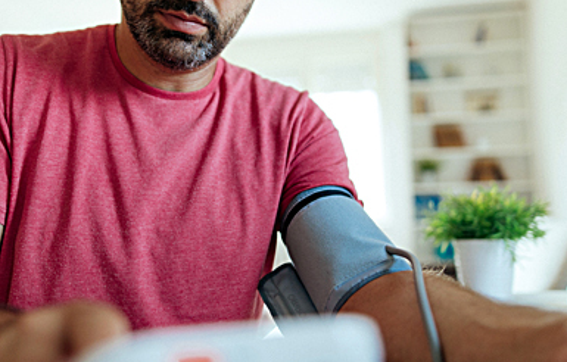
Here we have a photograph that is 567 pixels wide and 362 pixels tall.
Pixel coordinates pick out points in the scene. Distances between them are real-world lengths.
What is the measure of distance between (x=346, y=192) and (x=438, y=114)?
16.6 ft

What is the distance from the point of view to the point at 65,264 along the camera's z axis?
0.83 m

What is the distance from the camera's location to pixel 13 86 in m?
0.85

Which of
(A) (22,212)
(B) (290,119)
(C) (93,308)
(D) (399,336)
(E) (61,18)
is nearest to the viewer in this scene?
(C) (93,308)

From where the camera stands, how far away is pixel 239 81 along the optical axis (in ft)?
3.38

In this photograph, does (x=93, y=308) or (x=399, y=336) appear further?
(x=399, y=336)

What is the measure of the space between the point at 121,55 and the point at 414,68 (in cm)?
507

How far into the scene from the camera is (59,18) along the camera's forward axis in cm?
541

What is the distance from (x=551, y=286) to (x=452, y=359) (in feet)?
7.32

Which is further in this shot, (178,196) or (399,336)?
(178,196)

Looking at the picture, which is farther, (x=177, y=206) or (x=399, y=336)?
(x=177, y=206)

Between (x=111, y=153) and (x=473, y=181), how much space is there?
517cm

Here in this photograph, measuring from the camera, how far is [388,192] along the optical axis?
6.00 meters

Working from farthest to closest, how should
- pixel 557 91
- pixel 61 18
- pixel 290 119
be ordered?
pixel 61 18 → pixel 557 91 → pixel 290 119

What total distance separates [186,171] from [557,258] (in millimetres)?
2098

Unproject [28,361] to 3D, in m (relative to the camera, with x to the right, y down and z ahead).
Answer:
(-0.11, 0.08, 0.26)

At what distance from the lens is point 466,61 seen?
574 centimetres

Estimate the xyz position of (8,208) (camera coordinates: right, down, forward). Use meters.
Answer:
(-0.36, 0.04, 0.82)

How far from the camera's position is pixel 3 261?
0.82 meters

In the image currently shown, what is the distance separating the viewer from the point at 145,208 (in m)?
0.86

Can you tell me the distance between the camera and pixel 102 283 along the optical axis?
2.76 feet

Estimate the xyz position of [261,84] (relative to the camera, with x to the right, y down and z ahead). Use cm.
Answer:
(-4, -17, 104)

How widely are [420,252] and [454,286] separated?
17.1 feet
